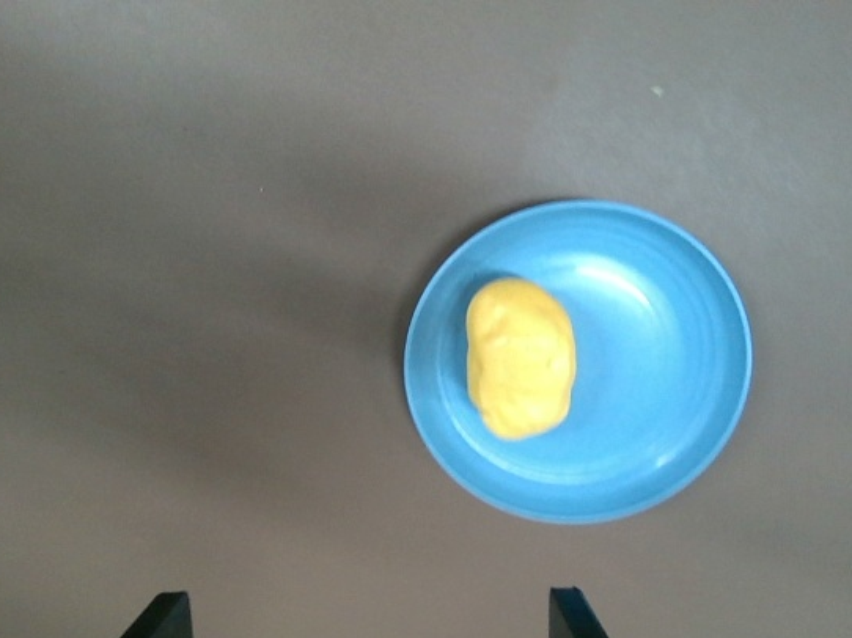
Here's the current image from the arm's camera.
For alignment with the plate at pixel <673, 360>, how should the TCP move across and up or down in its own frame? 167 mm to the right; 48 mm up
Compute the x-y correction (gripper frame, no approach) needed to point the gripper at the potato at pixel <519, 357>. 70 mm to the right; 53 mm up
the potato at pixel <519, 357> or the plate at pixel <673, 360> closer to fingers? the potato
